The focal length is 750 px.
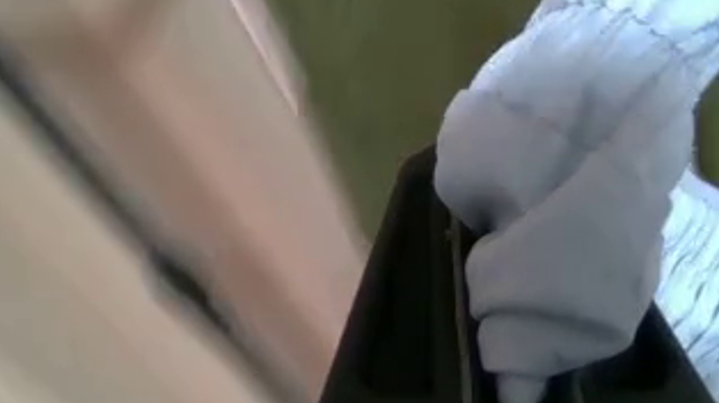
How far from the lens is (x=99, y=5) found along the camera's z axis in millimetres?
654

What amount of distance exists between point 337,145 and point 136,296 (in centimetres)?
31.4

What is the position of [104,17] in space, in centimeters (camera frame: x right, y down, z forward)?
(-22.0, -15.9, 66.1)

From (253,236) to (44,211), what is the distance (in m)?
0.222

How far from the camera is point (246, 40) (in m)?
0.664

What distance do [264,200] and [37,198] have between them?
0.219 meters

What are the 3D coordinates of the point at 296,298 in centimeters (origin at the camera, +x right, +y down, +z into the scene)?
(-8.0, 12.3, 94.8)

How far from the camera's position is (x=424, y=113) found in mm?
614

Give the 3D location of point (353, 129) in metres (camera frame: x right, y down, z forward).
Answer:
(-0.006, -0.064, 0.668)

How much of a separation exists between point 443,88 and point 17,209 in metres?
0.426

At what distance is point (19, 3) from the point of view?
0.620 m

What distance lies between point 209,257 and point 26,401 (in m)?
0.231

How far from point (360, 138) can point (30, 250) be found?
13.63 inches

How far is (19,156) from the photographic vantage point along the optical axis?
0.662 m

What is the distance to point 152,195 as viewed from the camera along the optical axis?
2.479 ft

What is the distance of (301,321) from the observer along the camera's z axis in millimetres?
966

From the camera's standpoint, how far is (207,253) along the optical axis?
82.6 cm

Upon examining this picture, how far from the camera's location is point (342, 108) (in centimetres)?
65.3
